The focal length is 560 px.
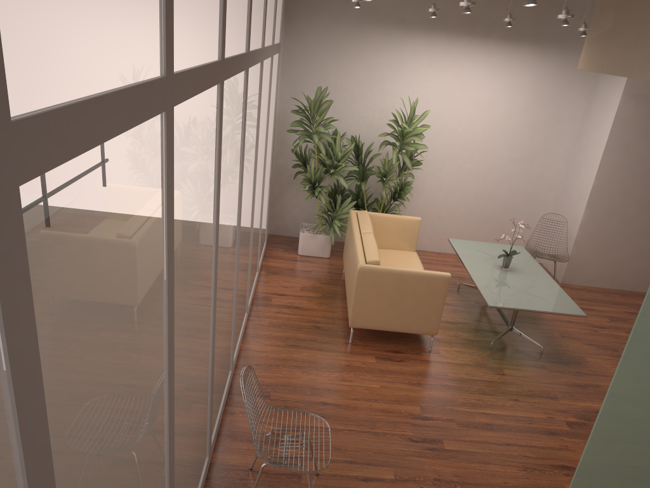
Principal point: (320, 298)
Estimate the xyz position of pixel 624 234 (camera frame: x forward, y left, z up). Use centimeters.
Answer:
(717, -389, 81)

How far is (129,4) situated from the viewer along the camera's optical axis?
132 cm

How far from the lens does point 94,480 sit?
142 cm

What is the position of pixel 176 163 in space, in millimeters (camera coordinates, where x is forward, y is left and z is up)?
(1942, 501, 467)

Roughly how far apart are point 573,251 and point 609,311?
36.5 inches

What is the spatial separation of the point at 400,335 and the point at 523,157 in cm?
346

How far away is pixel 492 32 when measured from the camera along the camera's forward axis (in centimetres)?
681

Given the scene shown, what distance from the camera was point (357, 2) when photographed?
5907mm

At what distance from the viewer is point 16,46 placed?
2.78 ft

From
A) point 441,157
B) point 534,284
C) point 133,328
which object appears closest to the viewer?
point 133,328

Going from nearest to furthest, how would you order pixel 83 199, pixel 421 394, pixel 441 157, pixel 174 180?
1. pixel 83 199
2. pixel 174 180
3. pixel 421 394
4. pixel 441 157

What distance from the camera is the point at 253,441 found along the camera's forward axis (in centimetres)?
307

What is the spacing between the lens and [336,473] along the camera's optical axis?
12.4 feet

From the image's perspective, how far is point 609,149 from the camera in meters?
6.71

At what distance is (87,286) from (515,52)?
23.1 ft

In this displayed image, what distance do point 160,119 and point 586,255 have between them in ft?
22.5

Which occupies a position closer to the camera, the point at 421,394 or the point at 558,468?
the point at 558,468

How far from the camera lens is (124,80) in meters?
1.33

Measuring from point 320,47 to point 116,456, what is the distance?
6.40 metres

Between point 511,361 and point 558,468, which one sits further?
point 511,361

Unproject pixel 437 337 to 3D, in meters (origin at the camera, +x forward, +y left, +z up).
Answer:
(5.69, -1.19, -0.40)

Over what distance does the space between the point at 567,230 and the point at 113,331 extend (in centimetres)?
715

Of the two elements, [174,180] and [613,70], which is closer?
[174,180]
